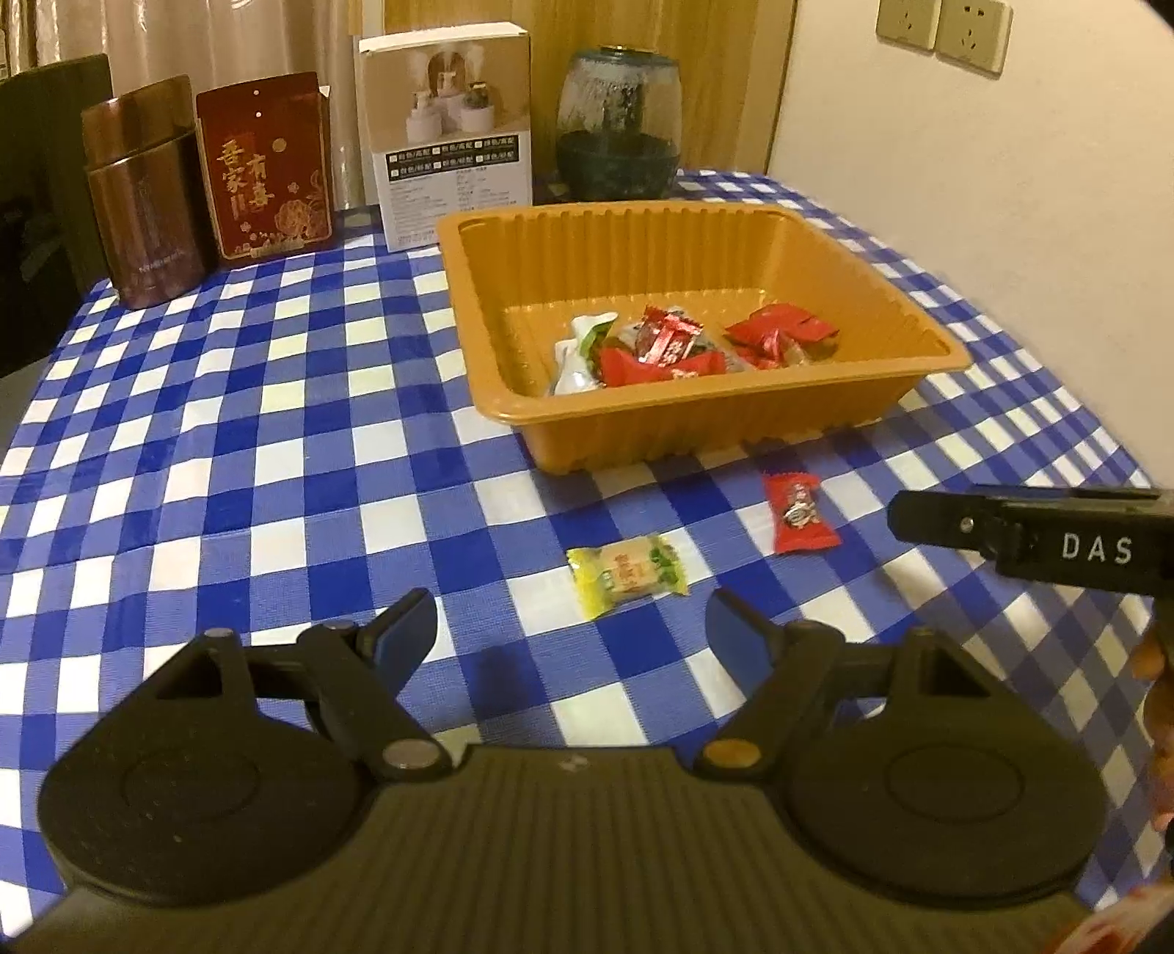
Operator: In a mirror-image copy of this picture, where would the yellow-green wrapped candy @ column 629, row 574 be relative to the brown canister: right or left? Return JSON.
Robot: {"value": "left"}
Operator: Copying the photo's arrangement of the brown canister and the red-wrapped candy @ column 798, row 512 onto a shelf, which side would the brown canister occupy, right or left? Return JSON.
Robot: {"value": "left"}
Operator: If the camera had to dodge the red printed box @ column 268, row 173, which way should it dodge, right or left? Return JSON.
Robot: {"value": "right"}
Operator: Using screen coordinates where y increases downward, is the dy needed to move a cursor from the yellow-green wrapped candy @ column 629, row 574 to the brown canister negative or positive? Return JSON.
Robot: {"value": "negative"}
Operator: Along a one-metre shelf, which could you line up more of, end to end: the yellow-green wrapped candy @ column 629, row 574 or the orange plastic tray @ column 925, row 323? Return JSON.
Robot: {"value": "the yellow-green wrapped candy"}
